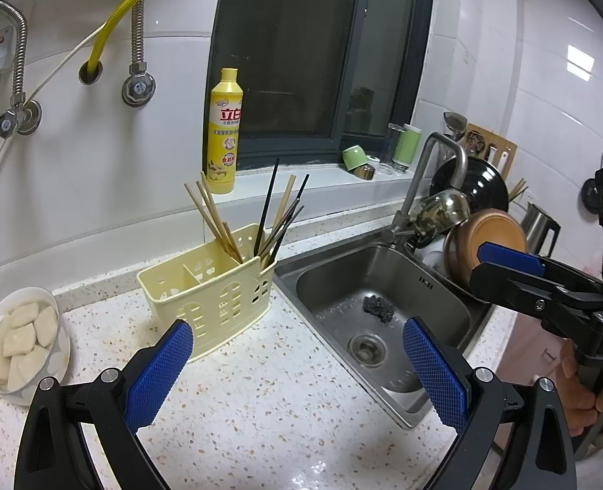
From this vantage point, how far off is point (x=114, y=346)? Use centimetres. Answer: 30.8 cm
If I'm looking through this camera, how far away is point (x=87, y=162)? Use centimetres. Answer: 26.8 cm
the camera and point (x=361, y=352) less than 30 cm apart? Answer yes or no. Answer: no
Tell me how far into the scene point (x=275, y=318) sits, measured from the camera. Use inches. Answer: 16.9 in
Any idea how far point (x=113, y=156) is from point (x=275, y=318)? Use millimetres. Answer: 374 mm
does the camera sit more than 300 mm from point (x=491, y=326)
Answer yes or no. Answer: yes
